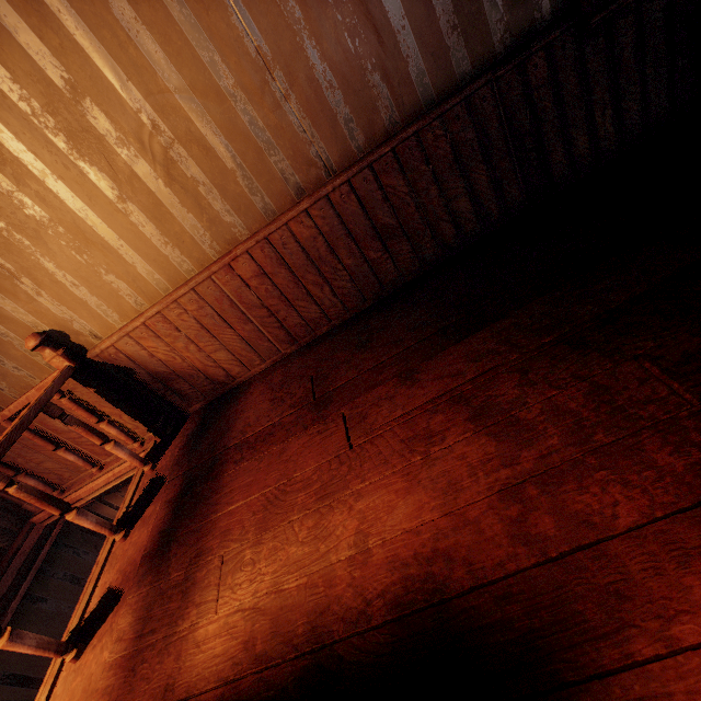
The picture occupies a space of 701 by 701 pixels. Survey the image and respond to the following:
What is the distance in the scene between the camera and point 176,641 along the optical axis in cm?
150

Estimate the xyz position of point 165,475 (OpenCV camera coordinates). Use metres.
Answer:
(-1.31, 0.89, 2.49)

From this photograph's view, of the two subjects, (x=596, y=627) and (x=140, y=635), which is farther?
(x=140, y=635)

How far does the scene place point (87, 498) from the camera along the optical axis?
3.09m

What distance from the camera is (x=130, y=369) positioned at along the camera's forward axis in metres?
2.65

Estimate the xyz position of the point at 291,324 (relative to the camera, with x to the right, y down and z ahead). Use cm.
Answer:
(-44, -19, 261)

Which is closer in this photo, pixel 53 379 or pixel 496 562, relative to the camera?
pixel 496 562

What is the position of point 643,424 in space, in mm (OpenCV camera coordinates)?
(945, 238, 1130)

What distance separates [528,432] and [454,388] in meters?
0.39

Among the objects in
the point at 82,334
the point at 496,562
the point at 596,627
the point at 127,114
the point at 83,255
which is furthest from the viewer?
the point at 82,334

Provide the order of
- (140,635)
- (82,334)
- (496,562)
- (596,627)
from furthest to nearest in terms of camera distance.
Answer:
(82,334) → (140,635) → (496,562) → (596,627)

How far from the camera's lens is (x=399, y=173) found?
212cm

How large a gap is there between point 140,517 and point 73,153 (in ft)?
7.22

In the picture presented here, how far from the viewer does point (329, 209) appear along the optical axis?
2.19 metres

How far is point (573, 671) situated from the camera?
0.85m

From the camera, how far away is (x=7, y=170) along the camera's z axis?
6.24 feet

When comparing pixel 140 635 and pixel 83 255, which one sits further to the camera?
pixel 83 255

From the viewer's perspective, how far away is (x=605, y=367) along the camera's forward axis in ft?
4.35

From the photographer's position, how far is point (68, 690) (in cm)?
163

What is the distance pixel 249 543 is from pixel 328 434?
630 mm

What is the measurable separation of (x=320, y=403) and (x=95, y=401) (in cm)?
196

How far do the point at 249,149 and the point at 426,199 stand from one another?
110 cm

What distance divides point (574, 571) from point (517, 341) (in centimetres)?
93
